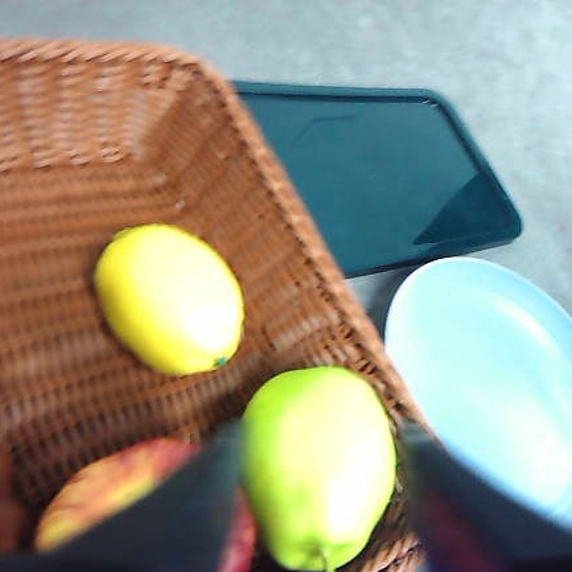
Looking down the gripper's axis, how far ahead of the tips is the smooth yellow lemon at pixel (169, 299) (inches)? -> Around 5.2 inches forward.
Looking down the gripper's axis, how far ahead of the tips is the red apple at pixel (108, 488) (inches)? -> Around 1.9 inches forward.
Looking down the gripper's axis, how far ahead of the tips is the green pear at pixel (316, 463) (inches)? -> Around 3.5 inches forward.
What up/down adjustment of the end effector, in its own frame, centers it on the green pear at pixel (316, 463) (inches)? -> You'd move 2.6 inches down.
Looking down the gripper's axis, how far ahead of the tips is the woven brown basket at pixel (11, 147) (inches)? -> Around 8.1 inches forward.
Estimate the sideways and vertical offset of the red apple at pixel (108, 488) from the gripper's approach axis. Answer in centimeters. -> The gripper should go 7.0 centimeters left and 4.9 centimeters down.
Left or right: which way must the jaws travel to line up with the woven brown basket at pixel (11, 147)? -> Left!
